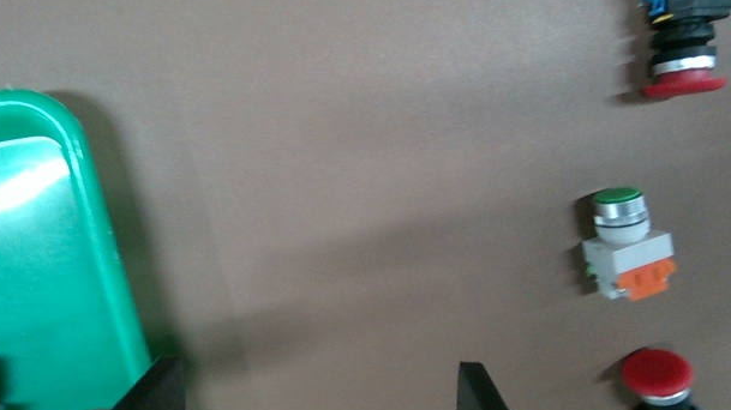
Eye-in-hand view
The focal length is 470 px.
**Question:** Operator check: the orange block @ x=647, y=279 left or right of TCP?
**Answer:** That's right.

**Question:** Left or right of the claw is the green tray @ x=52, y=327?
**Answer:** The green tray @ x=52, y=327? left.

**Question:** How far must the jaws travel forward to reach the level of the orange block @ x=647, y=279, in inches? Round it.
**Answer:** 4 in in the pointing direction.

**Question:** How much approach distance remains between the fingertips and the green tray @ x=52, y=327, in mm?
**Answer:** 92 mm or so.

